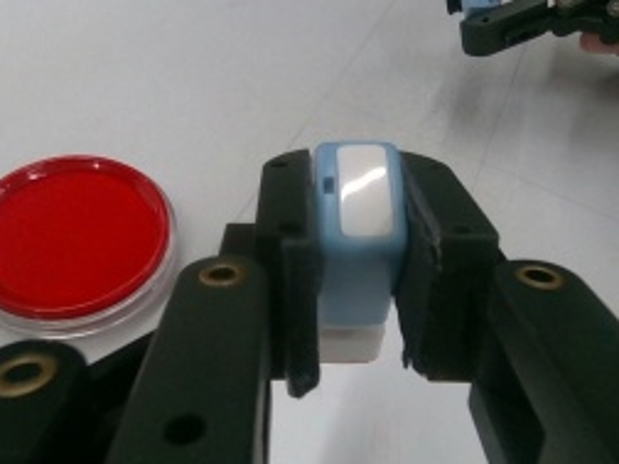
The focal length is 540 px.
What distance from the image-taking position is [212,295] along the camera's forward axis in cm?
7.4

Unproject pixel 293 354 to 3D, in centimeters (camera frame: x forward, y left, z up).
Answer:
(8.9, 0.3, -2.1)

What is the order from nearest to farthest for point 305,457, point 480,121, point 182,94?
point 305,457 → point 182,94 → point 480,121

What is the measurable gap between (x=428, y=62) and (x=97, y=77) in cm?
19.1

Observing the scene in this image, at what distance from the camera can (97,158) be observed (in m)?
0.23

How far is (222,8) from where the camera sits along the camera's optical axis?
33.0 cm

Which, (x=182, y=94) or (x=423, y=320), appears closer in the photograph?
(x=423, y=320)

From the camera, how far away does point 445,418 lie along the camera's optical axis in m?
0.20

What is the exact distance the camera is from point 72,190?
0.716 feet

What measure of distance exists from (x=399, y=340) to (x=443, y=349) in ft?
0.41

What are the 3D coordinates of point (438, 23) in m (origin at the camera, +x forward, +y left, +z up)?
(0.358, -0.086, 0.139)

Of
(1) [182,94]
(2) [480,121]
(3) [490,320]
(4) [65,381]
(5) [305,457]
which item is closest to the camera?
(4) [65,381]

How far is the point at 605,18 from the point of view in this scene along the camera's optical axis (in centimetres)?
24.2

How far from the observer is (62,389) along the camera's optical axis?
59 millimetres

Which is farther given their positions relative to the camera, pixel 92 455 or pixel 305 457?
pixel 305 457

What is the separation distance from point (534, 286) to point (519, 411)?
1.9 centimetres

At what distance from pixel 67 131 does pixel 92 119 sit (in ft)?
0.04

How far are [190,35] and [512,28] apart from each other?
0.17 m

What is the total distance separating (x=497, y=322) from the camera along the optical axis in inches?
3.04

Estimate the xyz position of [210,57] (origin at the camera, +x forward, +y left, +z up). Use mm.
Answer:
(301, 55, 97)

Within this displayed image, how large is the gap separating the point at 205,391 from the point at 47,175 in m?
0.19

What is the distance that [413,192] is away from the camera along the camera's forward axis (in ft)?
0.32

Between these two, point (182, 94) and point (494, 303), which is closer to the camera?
point (494, 303)
